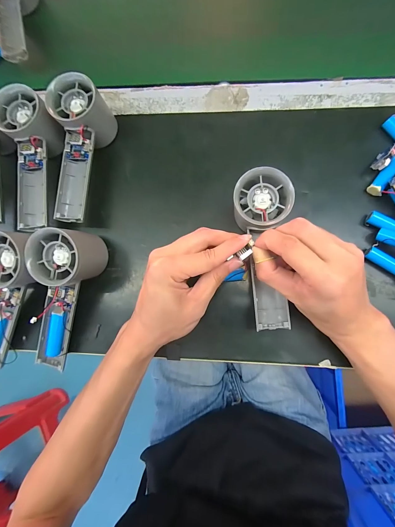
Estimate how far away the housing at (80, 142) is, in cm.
27.8
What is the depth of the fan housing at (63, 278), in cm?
26.4
